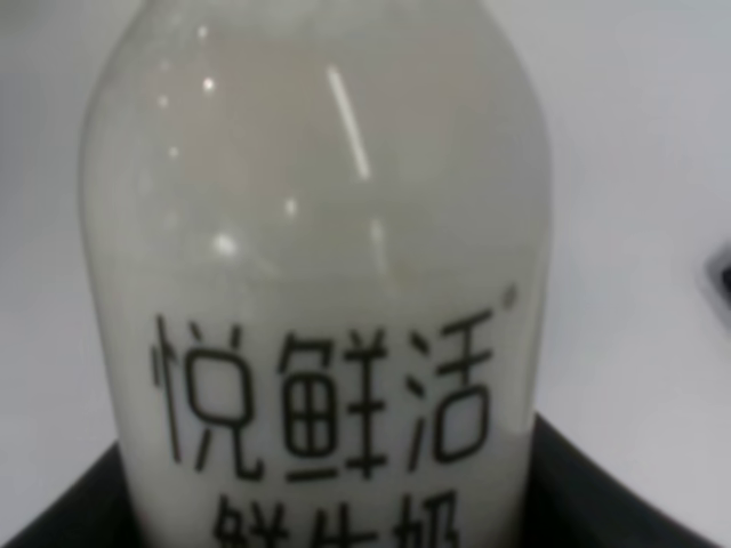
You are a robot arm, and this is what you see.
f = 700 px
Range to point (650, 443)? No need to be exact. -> The scene depth at point (650, 443) is 0.34 m.
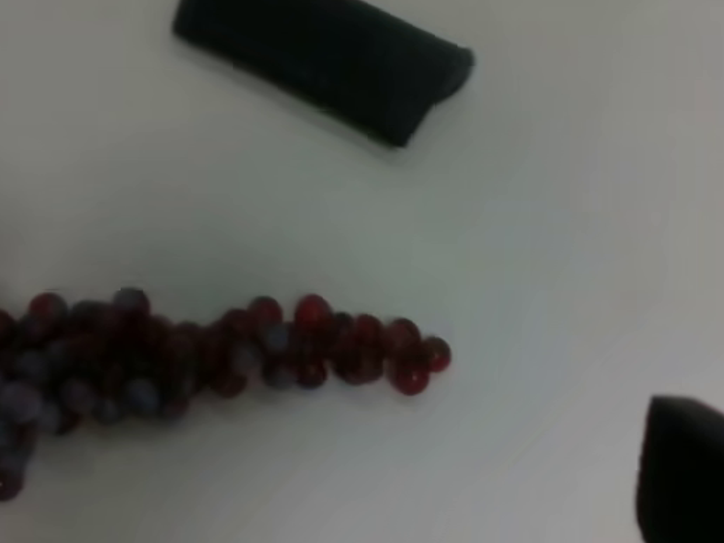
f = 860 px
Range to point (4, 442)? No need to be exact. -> The scene depth at point (4, 442) is 0.40 m.
